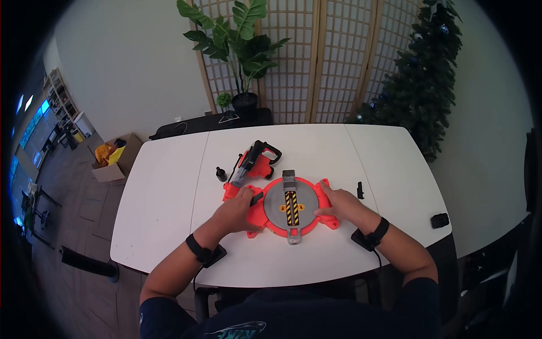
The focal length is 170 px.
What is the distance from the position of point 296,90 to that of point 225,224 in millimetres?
1157

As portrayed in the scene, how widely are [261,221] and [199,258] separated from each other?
19.1cm

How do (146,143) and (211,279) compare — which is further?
(146,143)

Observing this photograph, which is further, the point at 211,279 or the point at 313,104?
the point at 313,104

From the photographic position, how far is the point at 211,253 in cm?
34.0

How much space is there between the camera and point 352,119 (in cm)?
122.3

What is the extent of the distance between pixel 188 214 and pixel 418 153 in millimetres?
1003

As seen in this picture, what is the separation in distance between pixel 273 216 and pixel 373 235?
0.261 metres

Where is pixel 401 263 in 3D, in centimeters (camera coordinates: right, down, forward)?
(27.8, 20.0, 26.2)

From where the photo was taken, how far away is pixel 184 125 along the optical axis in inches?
47.62

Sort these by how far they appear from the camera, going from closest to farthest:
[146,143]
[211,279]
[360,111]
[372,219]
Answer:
[372,219]
[211,279]
[146,143]
[360,111]

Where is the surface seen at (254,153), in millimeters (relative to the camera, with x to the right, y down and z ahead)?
(-54, -52, 467)

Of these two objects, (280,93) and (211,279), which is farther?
(280,93)

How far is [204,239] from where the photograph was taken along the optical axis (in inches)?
12.63

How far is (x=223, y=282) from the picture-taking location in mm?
409

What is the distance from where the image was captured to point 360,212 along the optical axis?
34.5cm

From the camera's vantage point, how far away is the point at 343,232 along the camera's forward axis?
0.453 metres

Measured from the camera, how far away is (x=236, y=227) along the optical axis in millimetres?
370

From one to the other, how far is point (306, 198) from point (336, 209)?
108 mm

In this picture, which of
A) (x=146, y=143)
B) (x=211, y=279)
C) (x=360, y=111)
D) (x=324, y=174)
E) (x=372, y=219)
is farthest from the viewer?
(x=360, y=111)

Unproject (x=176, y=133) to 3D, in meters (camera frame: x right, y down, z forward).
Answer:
(-0.751, -0.294, 1.143)

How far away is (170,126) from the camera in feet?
4.026

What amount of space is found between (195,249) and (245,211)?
0.482 feet
